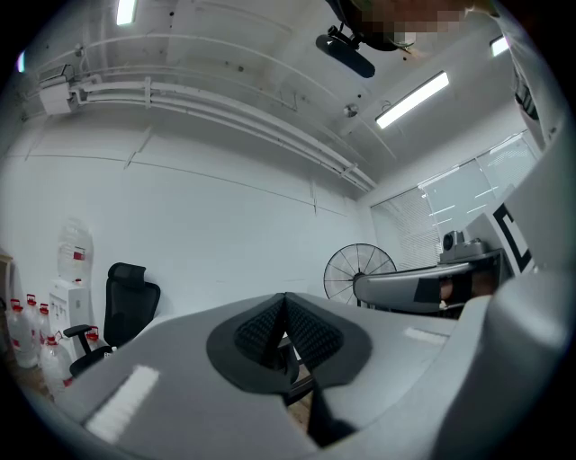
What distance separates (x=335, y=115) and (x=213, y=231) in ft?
9.859

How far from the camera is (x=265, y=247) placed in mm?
1508

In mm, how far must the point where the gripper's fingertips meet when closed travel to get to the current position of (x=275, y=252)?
1472

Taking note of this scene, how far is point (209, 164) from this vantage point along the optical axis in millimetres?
1437

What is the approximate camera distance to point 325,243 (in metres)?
2.045

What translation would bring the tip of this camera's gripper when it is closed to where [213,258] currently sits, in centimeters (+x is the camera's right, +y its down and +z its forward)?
(-69.7, 24.6, 108.2)

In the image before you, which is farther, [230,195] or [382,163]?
[382,163]

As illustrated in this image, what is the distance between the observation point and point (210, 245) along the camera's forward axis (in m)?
1.206

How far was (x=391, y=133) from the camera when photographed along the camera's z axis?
7.344 feet

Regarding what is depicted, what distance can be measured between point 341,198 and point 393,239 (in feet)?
4.505

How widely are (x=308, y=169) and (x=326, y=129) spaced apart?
788 mm

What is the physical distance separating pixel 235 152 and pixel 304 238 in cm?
156.4

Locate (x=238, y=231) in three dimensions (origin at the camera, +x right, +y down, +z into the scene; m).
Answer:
(-0.510, 0.044, 1.400)

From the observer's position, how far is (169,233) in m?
1.030

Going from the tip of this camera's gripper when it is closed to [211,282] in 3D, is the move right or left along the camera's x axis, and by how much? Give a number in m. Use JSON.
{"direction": "left", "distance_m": 0.691}

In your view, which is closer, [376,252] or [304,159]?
[376,252]

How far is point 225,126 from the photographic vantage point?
5.760 feet

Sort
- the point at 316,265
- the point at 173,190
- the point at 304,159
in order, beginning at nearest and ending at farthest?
the point at 173,190, the point at 316,265, the point at 304,159

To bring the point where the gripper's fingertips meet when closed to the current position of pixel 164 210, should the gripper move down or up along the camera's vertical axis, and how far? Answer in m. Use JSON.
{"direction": "up", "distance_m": 0.214}

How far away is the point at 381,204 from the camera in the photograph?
8.392 ft

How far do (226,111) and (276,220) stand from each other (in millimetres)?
1465

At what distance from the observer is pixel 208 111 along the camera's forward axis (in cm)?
114.3

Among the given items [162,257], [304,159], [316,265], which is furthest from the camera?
[304,159]

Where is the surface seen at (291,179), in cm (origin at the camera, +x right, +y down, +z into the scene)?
(8.6, -77.6, 211.1)

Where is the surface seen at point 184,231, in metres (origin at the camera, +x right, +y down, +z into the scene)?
(-0.963, 0.040, 1.108)

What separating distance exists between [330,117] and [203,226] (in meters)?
2.981

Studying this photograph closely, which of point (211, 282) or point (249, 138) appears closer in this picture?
point (211, 282)
